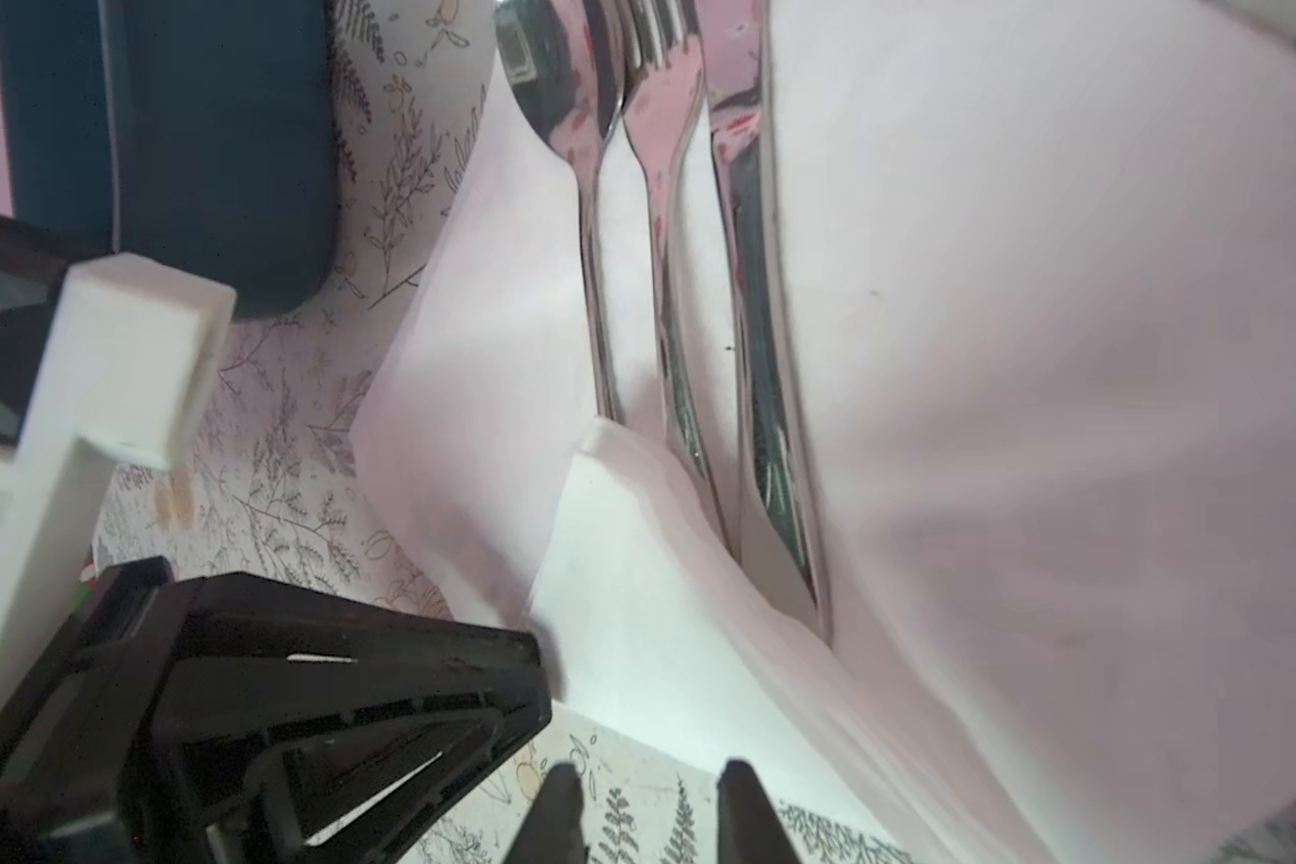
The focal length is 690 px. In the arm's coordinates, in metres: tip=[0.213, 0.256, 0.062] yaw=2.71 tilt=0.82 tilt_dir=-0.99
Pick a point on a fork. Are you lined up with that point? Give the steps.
Fork: pixel (657, 0)
Where the gripper would land, going straight down: (786, 703)
Gap right in the picture ≈ -0.035 m
Gap up in the picture ≈ 0.126 m
Picture right, in the arm's axes = (cos(yaw), sin(yaw)) = (cos(2.71), sin(2.71)) = (-0.908, 0.418)
Picture up, in the arm's axes = (-sin(yaw), cos(yaw)) = (-0.418, -0.908)
Move = gap right · picture right + gap up · picture up = -0.035 · (-0.908, 0.418) + 0.126 · (-0.418, -0.908) = (-0.021, -0.129) m
Target = tip + move = (0.213, 0.256) + (-0.021, -0.129) = (0.192, 0.127) m
Distance to move = √((-0.021)² + (-0.129)²) = 0.131 m
Lined up (within 0.02 m)? 0.131 ≥ 0.02, so no
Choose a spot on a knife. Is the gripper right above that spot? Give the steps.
Knife: pixel (774, 537)
Where the gripper would land, going straight down: (786, 703)
Gap right in the picture ≈ -0.007 m
Gap up in the picture ≈ 0.025 m
Picture right, in the arm's axes = (cos(yaw), sin(yaw)) = (cos(2.71), sin(2.71)) = (-0.908, 0.418)
Picture up, in the arm's axes = (-sin(yaw), cos(yaw)) = (-0.418, -0.908)
Move = gap right · picture right + gap up · picture up = -0.007 · (-0.908, 0.418) + 0.025 · (-0.418, -0.908) = (-0.004, -0.026) m
Target = tip + move = (0.213, 0.256) + (-0.004, -0.026) = (0.209, 0.230) m
Distance to move = √((-0.004)² + (-0.026)²) = 0.026 m
Lined up (within 0.02 m)? 0.026 ≥ 0.02, so no
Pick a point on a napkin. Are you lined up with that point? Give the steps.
Napkin: pixel (1216, 358)
Where the gripper would land, going straight down: (786, 703)
Gap right in the picture ≈ 0.056 m
Gap up in the picture ≈ 0.057 m
Picture right, in the arm's axes = (cos(yaw), sin(yaw)) = (cos(2.71), sin(2.71)) = (-0.908, 0.418)
Picture up, in the arm's axes = (-sin(yaw), cos(yaw)) = (-0.418, -0.908)
Move = gap right · picture right + gap up · picture up = 0.056 · (-0.908, 0.418) + 0.057 · (-0.418, -0.908) = (-0.075, -0.028) m
Target = tip + move = (0.213, 0.256) + (-0.075, -0.028) = (0.138, 0.228) m
Distance to move = √((-0.075)² + (-0.028)²) = 0.080 m
Lined up (within 0.02 m)? 0.080 ≥ 0.02, so no
